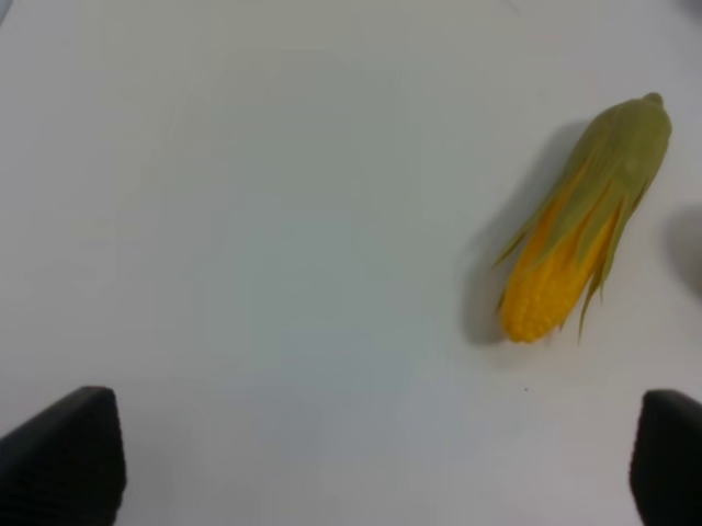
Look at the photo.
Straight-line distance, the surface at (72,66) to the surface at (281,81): 153 millimetres.
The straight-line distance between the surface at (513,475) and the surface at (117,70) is 386 millimetres.
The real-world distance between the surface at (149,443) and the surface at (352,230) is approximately 180 millimetres.
